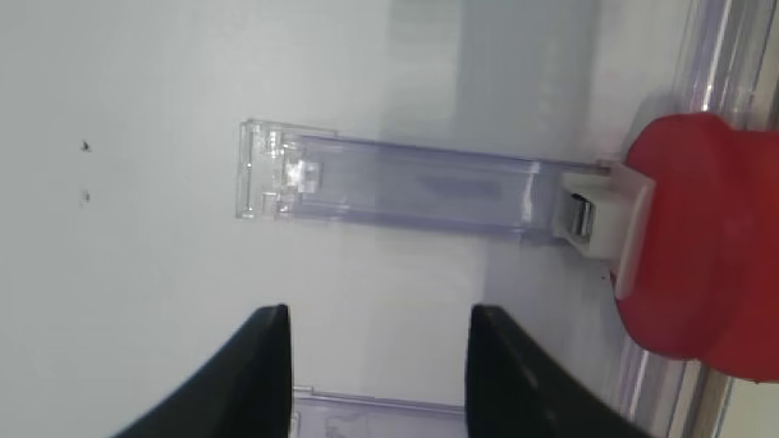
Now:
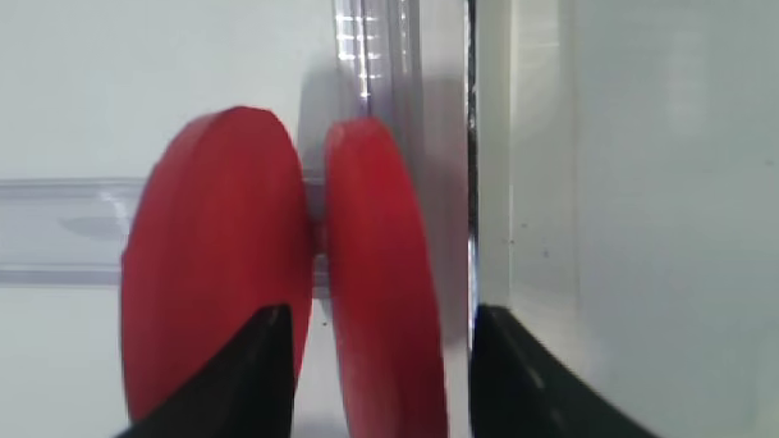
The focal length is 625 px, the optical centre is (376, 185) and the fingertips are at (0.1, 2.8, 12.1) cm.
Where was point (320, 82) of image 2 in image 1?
[656, 101]
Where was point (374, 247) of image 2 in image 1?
out of view
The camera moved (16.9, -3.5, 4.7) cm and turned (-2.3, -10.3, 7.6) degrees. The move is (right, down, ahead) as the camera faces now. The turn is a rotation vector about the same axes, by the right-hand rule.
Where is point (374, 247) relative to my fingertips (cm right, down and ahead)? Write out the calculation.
In image 1: out of view, so can't triangulate
Estimated depth ≈ 10.5 cm
Right of the camera = (x − centre x) × depth ÷ focal length = (374 − 376) × 10.5 ÷ 625 = 0.0 cm
Down from the camera = (y − centre y) × depth ÷ focal length = (247 − 185) × 10.5 ÷ 625 = 1.0 cm
Offset = (right, down, depth) − fingertips = (0.0, 1.0, 10.5) − (0.1, 2.8, 12.1) = (-0.1, -1.8, -1.6) cm
Would closing now pinch that exact spot? no
